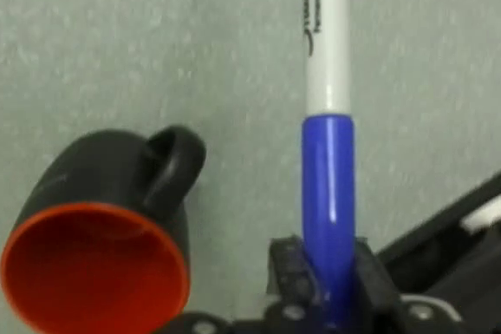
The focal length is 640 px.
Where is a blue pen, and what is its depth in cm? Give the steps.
Position in the image: (326, 127)
Opposite edges: (307, 108), (350, 107)
Size in pixels = √((350 − 307)² + (108 − 107)²) = 43 px
Actual size ≈ 1.0 cm
Depth = focal length × actual size / size in pixels = 640 × 1.0 / 43 = 14.9 cm
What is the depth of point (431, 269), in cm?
36.7
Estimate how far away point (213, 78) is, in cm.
33.7
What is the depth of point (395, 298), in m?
0.132
